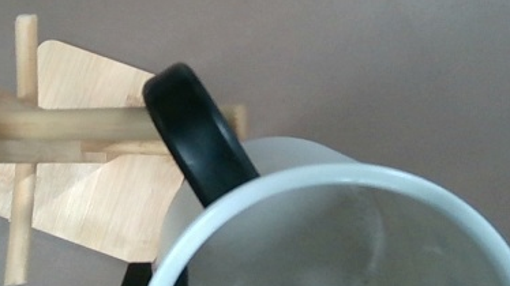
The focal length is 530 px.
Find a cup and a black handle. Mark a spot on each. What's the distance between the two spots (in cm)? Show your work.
Cup: pixel (325, 248), depth ≈ 19.6 cm
Black handle: pixel (194, 130), depth ≈ 12.5 cm
Offset in the image plane ≈ 6.8 cm
Depth offset = 19.6 − 12.5 = 7.1 cm
Distance = √(offset in the image plane² + depth offset²) = √(6.8² + 7.1²) = 9.8 cm
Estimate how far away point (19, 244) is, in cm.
24.0
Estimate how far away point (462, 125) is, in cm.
48.1
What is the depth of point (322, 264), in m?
0.197
